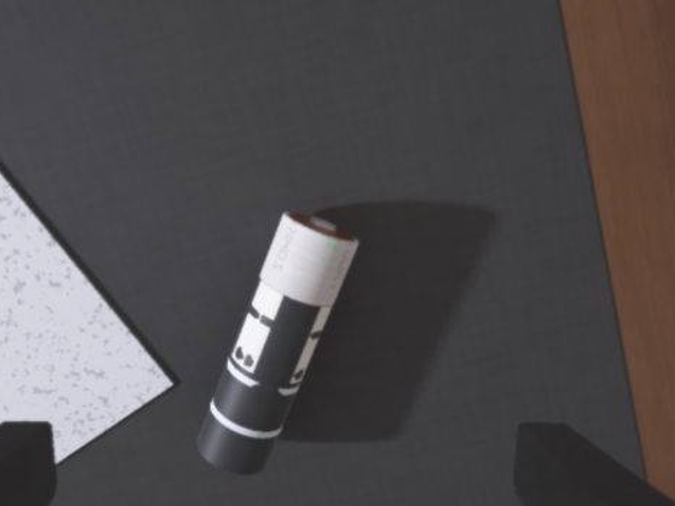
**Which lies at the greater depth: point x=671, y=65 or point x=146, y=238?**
point x=671, y=65

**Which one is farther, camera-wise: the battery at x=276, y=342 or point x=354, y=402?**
point x=354, y=402

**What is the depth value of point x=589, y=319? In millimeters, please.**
181 millimetres

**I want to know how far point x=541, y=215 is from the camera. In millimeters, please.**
173 millimetres

